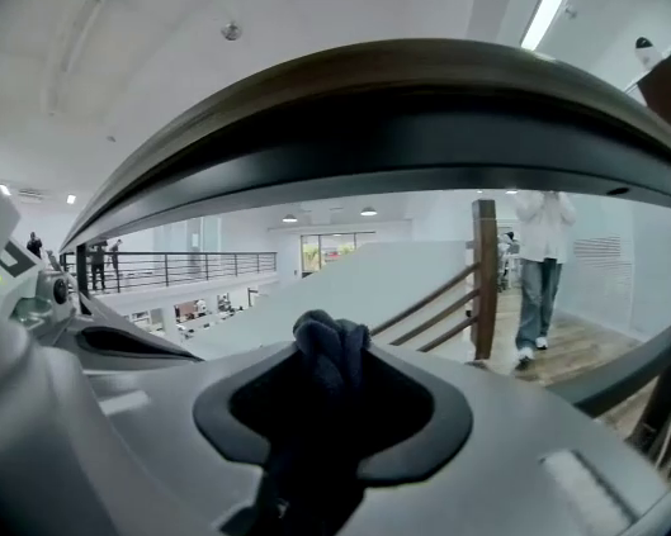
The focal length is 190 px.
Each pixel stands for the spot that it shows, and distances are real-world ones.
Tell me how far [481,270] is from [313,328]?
153.9cm

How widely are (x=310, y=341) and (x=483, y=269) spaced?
1.539m

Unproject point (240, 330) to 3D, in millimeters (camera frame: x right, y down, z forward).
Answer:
(-1051, 705, 1977)

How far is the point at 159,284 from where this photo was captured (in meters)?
3.836

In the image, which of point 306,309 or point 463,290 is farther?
point 306,309

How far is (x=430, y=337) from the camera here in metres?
1.412

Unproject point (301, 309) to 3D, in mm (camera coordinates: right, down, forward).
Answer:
(-313, 387, 1735)

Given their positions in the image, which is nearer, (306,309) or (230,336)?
(306,309)

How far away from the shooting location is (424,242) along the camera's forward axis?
140.8 cm

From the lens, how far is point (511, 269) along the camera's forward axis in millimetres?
2971

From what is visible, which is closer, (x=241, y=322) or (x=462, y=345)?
(x=462, y=345)

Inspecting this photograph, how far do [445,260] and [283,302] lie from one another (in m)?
1.465

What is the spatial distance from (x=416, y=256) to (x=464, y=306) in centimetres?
55.4

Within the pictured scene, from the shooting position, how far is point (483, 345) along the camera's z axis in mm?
1217

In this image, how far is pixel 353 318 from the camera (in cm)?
159.0

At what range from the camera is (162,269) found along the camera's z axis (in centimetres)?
390.1

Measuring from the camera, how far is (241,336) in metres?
1.978

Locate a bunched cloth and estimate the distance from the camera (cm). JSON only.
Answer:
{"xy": [331, 361], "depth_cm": 9.3}
